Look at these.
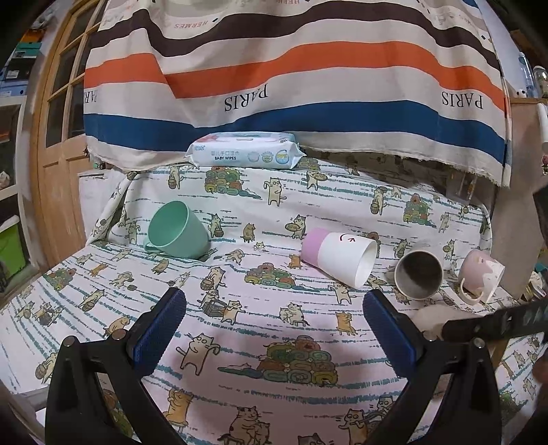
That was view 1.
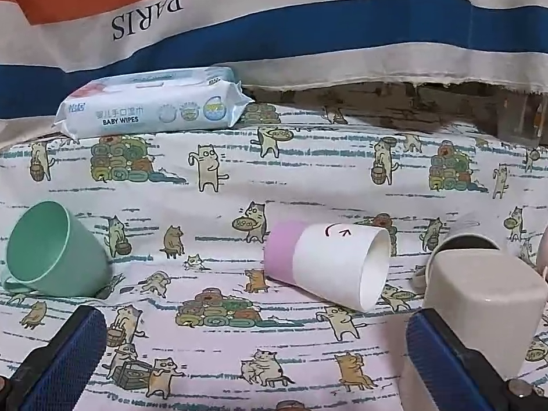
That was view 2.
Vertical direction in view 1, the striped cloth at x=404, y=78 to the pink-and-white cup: down.
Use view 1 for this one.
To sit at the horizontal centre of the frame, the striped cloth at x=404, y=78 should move left.
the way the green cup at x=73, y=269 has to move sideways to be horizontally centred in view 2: right.
